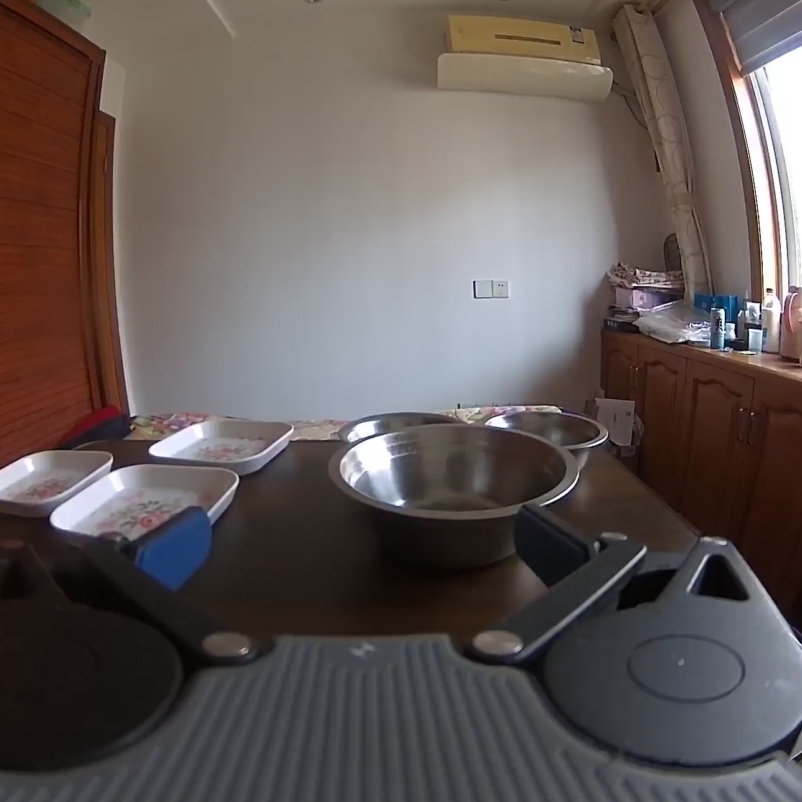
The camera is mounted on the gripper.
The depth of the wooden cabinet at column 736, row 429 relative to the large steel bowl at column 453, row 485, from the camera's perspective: farther.
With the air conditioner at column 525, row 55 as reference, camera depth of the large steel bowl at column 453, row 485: closer.
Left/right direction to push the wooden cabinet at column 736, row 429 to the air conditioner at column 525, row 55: left.
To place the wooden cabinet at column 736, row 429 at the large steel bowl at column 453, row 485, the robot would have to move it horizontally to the left in the image.
